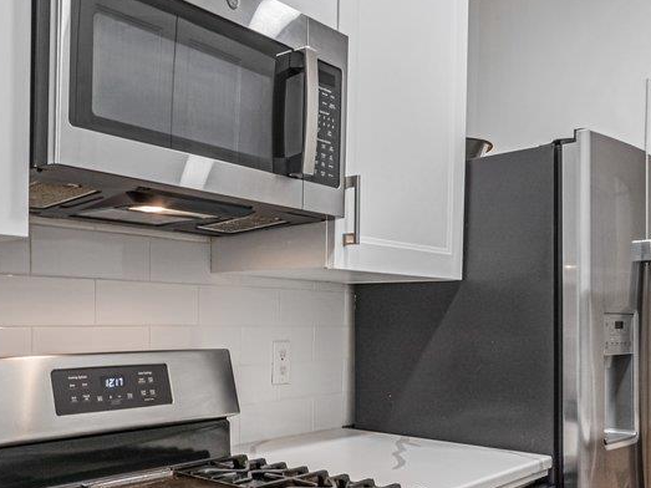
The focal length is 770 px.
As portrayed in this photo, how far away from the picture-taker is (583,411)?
6.44ft

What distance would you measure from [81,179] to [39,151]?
0.09m

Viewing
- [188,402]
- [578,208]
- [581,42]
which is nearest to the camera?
[188,402]

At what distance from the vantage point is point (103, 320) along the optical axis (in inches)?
63.8

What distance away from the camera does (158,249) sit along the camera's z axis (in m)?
1.76

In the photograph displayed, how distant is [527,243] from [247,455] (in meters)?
0.89

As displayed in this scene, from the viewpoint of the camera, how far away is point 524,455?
1.99 metres

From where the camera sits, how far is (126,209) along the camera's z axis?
1.46m

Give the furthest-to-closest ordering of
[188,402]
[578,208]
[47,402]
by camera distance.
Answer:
1. [578,208]
2. [188,402]
3. [47,402]

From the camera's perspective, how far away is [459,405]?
2153 millimetres

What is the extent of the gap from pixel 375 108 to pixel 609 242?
70cm

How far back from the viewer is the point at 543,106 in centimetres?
333

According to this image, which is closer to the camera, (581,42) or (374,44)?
(374,44)

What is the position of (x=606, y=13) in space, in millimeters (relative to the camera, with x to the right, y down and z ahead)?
(1024, -855, 3210)

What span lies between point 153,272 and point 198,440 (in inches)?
15.8

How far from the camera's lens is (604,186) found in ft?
6.75

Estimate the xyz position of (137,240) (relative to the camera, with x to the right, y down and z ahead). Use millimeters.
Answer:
(-433, -8, 1716)

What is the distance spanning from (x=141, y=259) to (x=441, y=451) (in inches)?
36.7

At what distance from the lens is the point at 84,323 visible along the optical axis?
1.58 meters

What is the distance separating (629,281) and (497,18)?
1693mm

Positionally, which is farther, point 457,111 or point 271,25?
point 457,111

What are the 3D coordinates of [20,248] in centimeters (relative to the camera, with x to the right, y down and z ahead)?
(-61, 1, 146)

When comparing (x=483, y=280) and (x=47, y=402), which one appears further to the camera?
(x=483, y=280)
